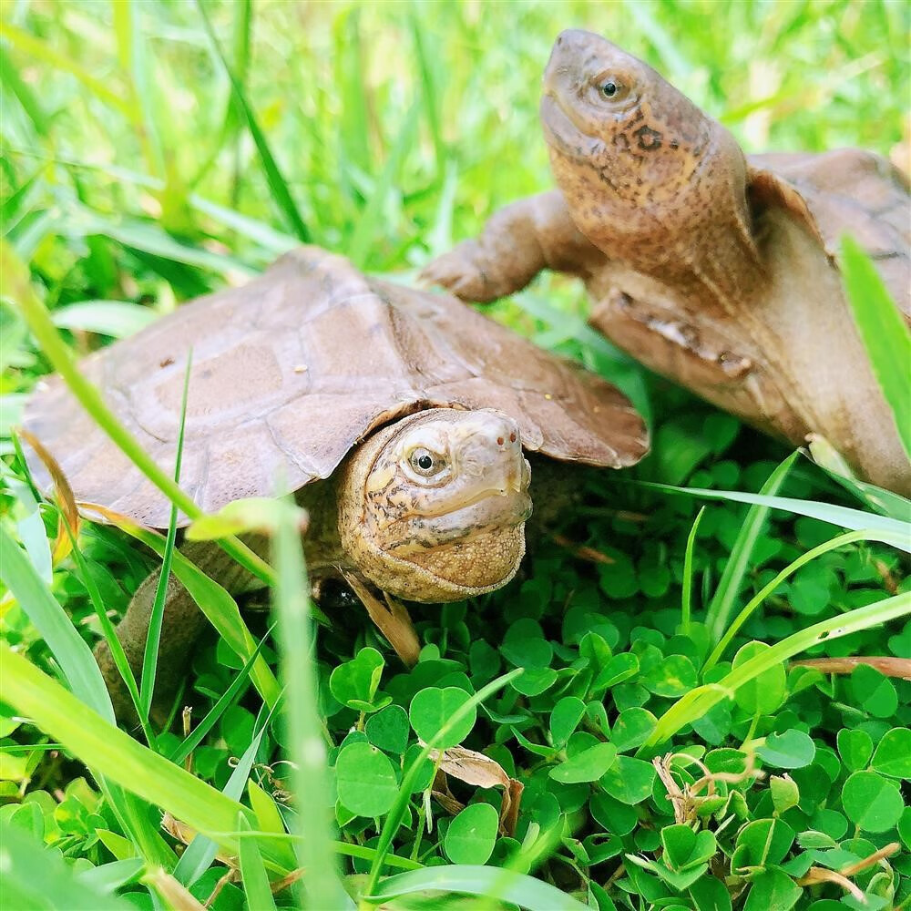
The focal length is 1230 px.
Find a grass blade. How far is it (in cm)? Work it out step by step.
Pixel: (164, 573)
Edge pixels: (142, 715), (191, 349)
Size in the image = √((191 - 142)² + (715 - 349)²) = 369 px
Physical size ≈ 6.8 cm
Depth = focal length · physical size / size in the image = 1230 · 6.8 / 369 = 22.7 cm
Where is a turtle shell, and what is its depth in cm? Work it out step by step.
Pixel: (311, 388)
Edge pixels: (28, 411), (620, 393)
Size in the image = √((620 - 28)² + (411 - 393)²) = 592 px
Physical size ≈ 13.5 cm
Depth = focal length · physical size / size in the image = 1230 · 13.5 / 592 = 28.0 cm
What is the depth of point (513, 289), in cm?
34.5
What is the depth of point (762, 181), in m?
0.295
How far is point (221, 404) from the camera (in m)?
0.271
